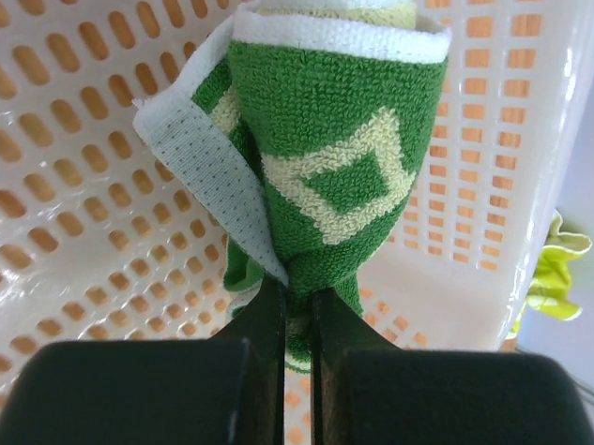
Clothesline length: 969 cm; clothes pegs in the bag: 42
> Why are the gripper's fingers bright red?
The gripper's fingers are actually black, not bright red.
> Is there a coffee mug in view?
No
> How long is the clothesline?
969 cm
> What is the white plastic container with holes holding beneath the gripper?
A green and white towel
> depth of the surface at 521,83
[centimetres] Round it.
15 centimeters
